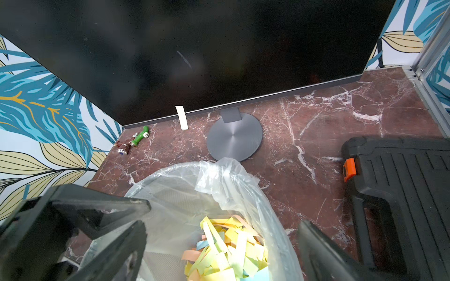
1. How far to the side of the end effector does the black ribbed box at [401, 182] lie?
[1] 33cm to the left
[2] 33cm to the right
2
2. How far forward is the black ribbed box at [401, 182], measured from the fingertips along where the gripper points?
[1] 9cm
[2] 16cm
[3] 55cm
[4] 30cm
2
